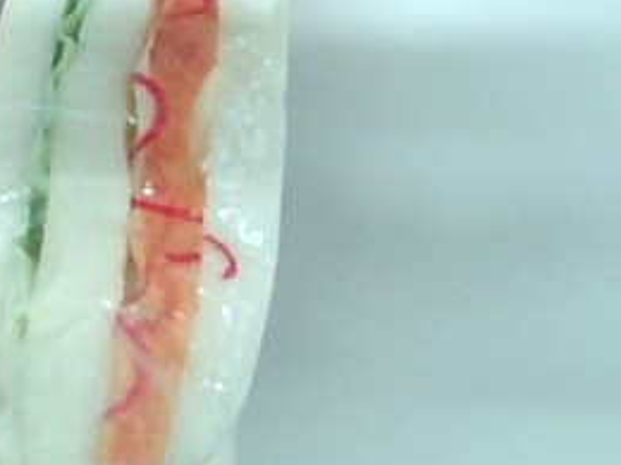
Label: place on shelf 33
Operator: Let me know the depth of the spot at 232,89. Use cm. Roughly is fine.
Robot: 14 centimetres.
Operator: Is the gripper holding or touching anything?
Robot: No gripper contact is visible
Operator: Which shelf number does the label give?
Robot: The label says shelf 33.
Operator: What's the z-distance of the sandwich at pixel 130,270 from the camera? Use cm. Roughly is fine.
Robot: Maybe 13 centimetres.
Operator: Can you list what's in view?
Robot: There is what looks like a wrapped sandwich with orange and green fillings and thin red strands, against a plain pale background.
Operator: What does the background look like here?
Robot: A plain, blurry pale grey-blue surface
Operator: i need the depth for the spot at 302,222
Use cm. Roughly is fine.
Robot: Roughly 30 centimetres from the viewpoint.
